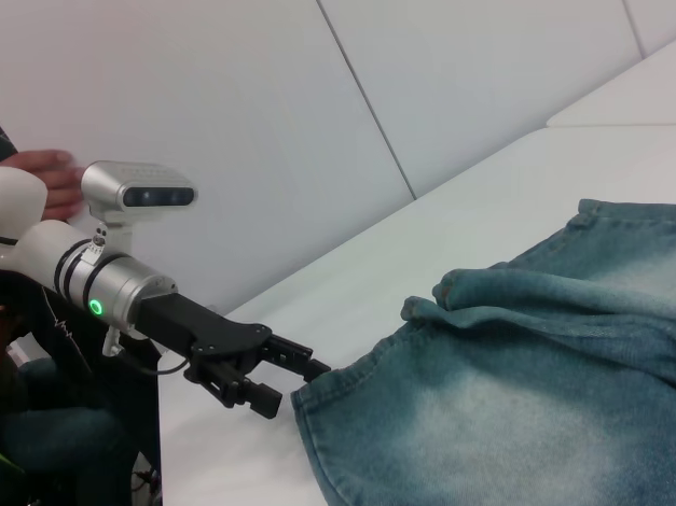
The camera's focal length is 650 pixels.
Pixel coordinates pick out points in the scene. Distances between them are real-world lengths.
<question>Any idea how far the spot at pixel column 287, row 136 is from the spot at pixel column 500, row 322?</question>
<answer>478 mm</answer>
<question>Any idea how far the spot at pixel column 357, row 419 is from the spot at pixel column 278, row 282?</question>
<answer>430 mm</answer>
<question>Any idea how far the spot at pixel column 479, row 98 is from the spot at pixel column 358, row 480?</question>
<answer>632 mm</answer>
<question>Tell me the distance from the viewpoint to the spot at pixel column 500, row 322.</question>
<answer>435 mm</answer>
<question>As seen in the photo, which lies farther from the camera: the spot at pixel column 287, row 136 or the spot at pixel column 357, row 419?</question>
<answer>The spot at pixel column 287, row 136</answer>
<question>What's the z-distance of the spot at pixel column 358, row 480 from the camera?</question>
<answer>391 mm</answer>
<question>Quick one: depth of the spot at pixel column 33, row 268?</question>
<answer>521 mm</answer>
<question>Estimate how far from the lens the spot at pixel column 278, row 282 is.</question>
<answer>874 mm</answer>
